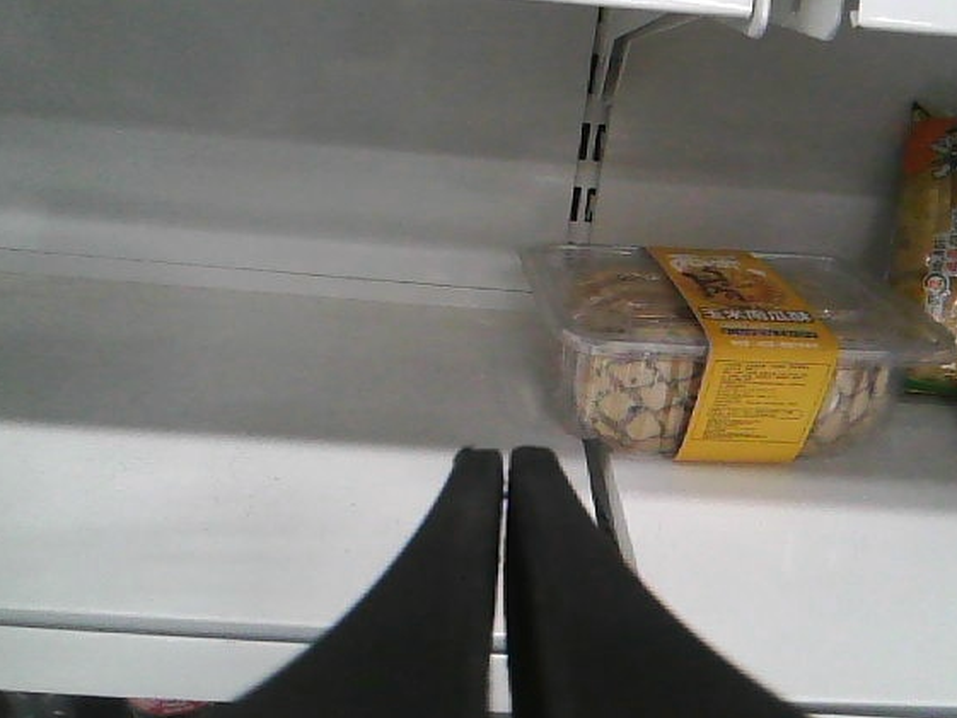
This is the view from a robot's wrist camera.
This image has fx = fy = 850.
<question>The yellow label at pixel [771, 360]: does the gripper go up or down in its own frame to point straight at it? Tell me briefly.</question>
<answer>Go down.</answer>
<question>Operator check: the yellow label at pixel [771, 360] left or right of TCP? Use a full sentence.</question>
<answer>To line up with the yellow label at pixel [771, 360], the gripper must shift right.</answer>
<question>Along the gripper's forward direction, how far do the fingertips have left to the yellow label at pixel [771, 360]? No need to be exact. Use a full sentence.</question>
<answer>Measured along the approach axis, the fingertips are short of the yellow label at pixel [771, 360] by 12in.</answer>
